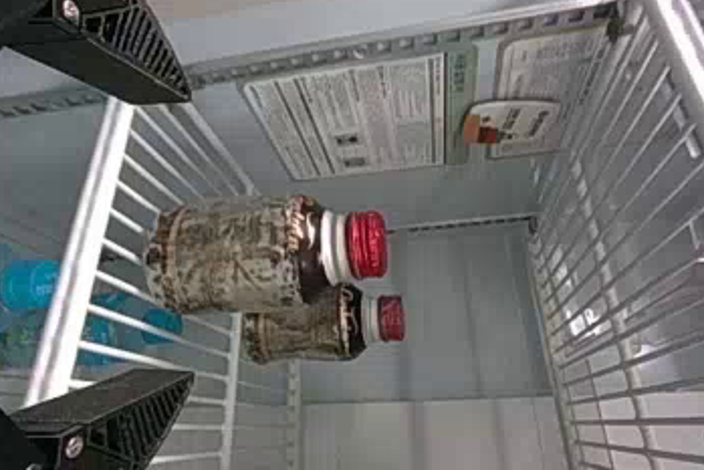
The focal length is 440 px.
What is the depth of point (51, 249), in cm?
50.9
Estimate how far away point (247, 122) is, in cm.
33.9
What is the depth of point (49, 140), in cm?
35.2
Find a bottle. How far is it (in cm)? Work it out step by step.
Pixel: (349, 319)
Endpoints: (244, 325), (401, 321)
Size in the image = √((401 − 244)² + (325 − 321)²) = 157 px
Actual size ≈ 12.5 cm
Distance = focal length × actual size / size in the image = 440 × 12.5 / 157 = 35.0 cm
